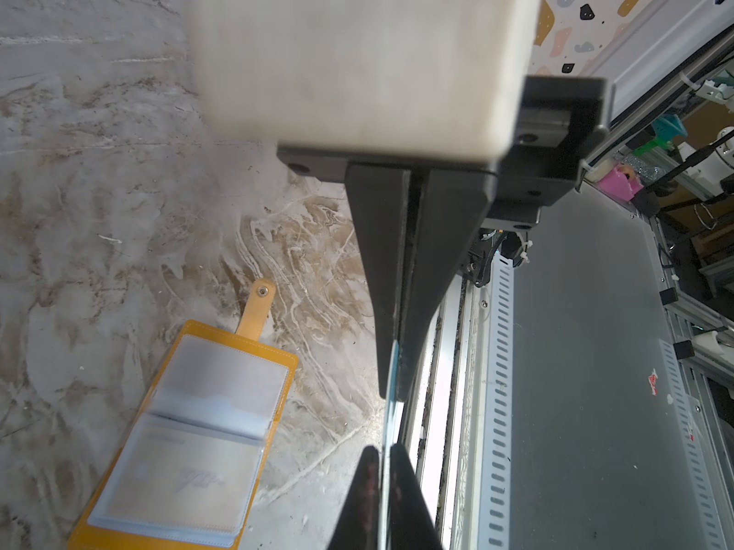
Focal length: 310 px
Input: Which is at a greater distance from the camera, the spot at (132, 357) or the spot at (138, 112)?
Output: spot at (138, 112)
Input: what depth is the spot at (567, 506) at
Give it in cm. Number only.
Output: 33.9
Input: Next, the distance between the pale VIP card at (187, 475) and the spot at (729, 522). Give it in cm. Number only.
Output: 73.1
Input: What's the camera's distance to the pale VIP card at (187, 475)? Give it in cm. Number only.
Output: 23.5
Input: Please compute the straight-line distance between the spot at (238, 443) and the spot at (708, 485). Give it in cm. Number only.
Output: 67.9
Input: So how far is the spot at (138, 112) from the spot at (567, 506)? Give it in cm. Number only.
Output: 64.3
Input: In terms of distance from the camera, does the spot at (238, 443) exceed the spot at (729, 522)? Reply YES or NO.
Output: NO.
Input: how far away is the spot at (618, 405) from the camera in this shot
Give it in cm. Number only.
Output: 43.6
